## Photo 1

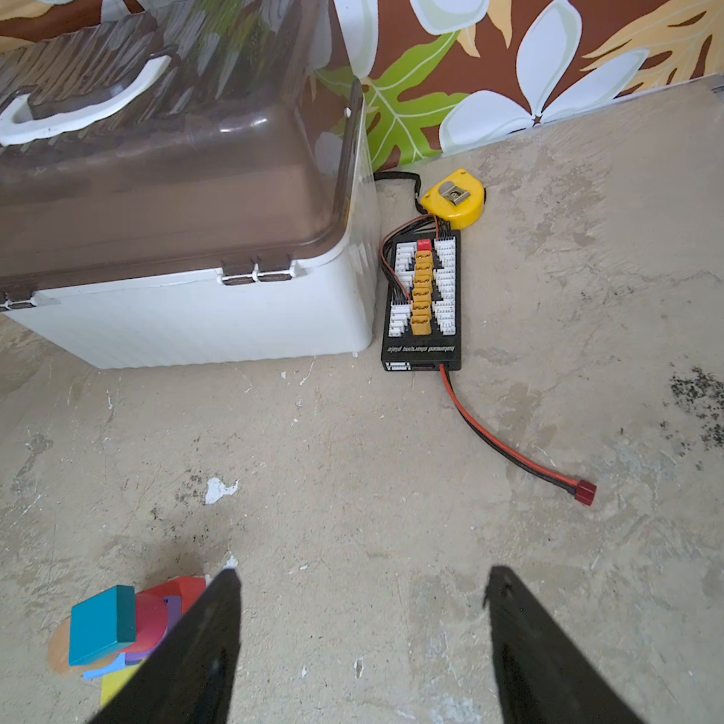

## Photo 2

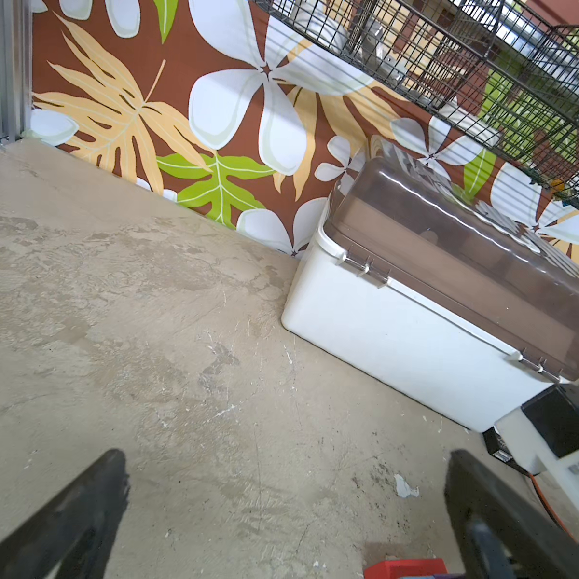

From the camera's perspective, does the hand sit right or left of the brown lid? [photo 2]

left

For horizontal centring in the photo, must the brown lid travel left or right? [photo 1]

right

